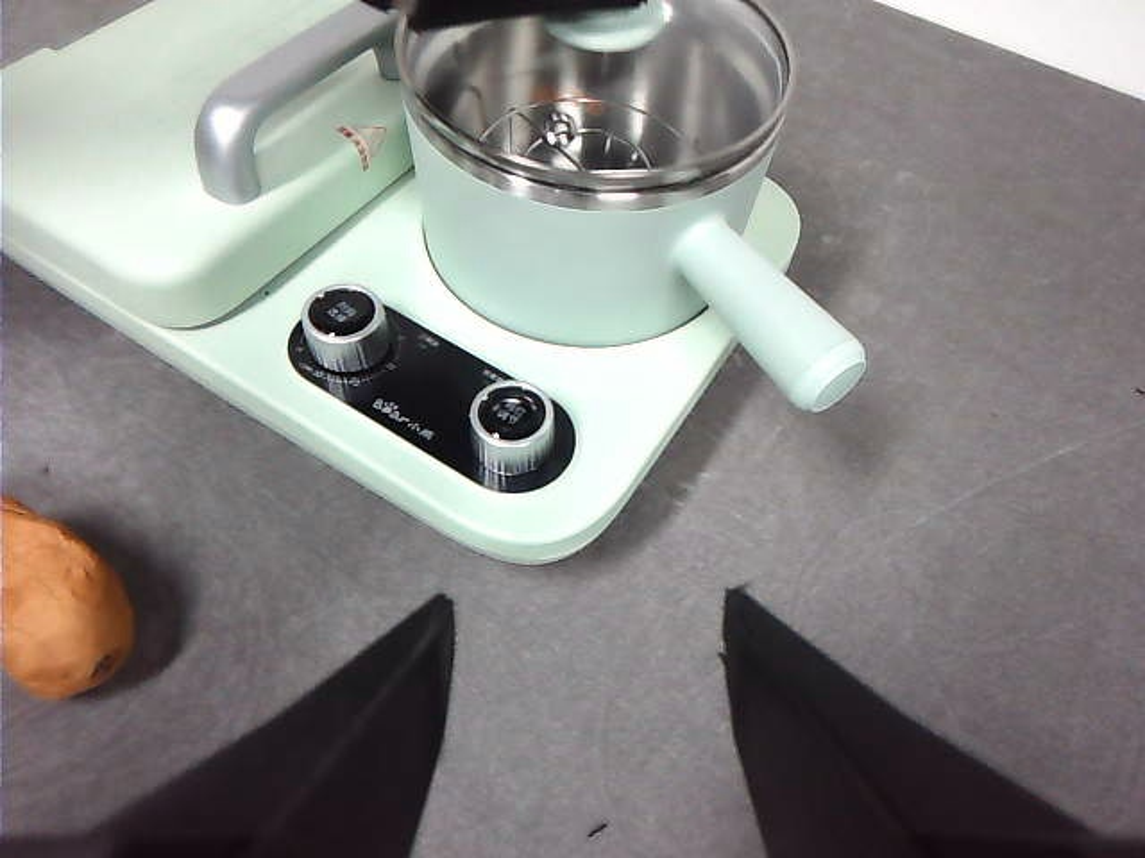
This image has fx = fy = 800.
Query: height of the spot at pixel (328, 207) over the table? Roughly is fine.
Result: 74 mm
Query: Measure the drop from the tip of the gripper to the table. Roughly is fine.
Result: 216 mm
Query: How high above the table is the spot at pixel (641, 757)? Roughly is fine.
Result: 0 mm
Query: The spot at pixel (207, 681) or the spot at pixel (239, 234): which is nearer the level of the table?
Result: the spot at pixel (207, 681)
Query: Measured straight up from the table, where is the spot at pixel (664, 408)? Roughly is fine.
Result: 54 mm
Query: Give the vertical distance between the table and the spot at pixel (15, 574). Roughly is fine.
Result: 45 mm
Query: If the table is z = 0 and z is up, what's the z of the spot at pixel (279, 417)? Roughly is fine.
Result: 49 mm
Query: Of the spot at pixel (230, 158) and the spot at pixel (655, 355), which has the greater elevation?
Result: the spot at pixel (230, 158)
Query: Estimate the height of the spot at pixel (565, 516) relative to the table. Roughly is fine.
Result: 55 mm
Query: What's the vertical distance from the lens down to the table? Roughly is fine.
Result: 335 mm
